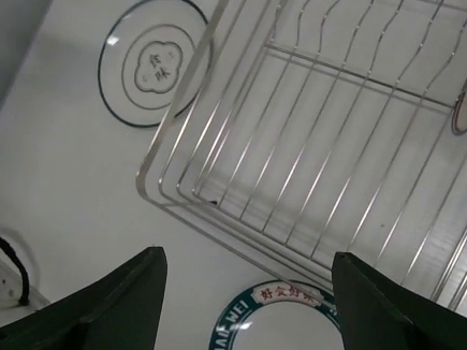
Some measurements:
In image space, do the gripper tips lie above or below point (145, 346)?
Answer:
above
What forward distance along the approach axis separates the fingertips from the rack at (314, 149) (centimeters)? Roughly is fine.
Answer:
27
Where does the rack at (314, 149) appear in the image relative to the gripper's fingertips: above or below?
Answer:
above
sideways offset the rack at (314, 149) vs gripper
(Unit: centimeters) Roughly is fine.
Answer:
right 7
